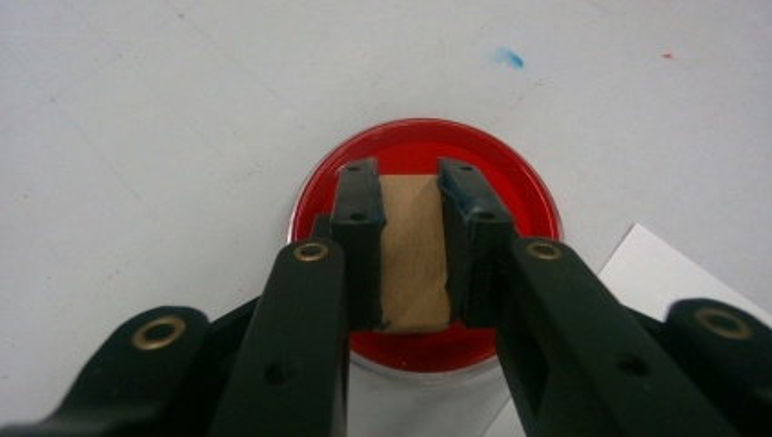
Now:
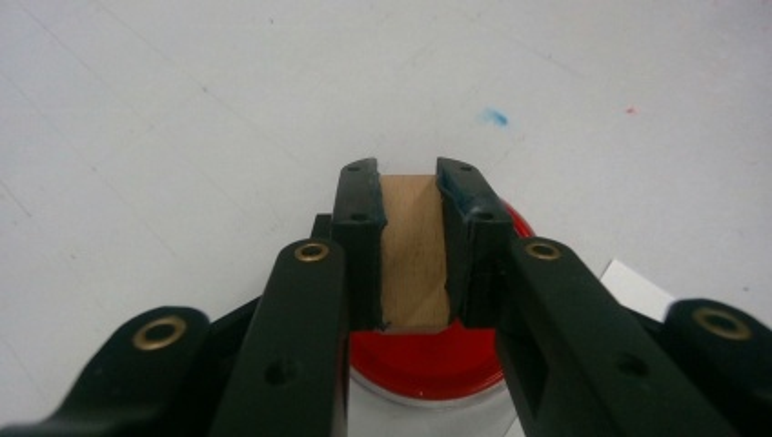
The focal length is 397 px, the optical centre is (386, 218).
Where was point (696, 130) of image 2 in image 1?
[745, 80]
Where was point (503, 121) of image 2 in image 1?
[518, 62]
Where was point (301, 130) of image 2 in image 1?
[287, 64]
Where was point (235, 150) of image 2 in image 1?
[212, 85]
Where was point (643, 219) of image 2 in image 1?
[674, 180]
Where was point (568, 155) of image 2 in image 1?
[592, 104]
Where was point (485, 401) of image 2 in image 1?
[477, 376]
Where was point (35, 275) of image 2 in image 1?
out of view
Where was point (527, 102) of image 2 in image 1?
[548, 42]
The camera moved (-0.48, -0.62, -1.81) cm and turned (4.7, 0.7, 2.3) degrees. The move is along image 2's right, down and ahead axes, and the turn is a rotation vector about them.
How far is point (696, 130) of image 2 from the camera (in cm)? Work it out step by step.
Same point in image 1: (745, 80)
Lens distortion: small
With the camera's turn undone = (745, 80) rotated by (-4.7, -0.7, -2.3) degrees = (722, 103)
Shift in y = 103 - 130 = -27 px
Pixels from centre = 103 - 218 = -115 px
Depth = (focal length * move down - pixels from centre * move ahead) / shift = (397 * (-0.62) - (-115) * (-1.81)) / (-27) = (-246.14 - 208.15) / (-27) = -454.29 / (-27) = 16.8 cm
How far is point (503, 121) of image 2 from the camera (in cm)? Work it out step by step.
Same point in image 1: (518, 62)
Lens distortion: small
With the camera's turn undone = (518, 62) rotated by (-4.7, -0.7, -2.3) degrees = (503, 94)
Shift in y = 94 - 121 = -27 px
Pixels from centre = 94 - 218 = -124 px
Depth = (focal length * move down - pixels from centre * move ahead) / shift = (397 * (-0.62) - (-124) * (-1.81)) / (-27) = (-246.14 - 224.44) / (-27) = -470.58 / (-27) = 17.4 cm
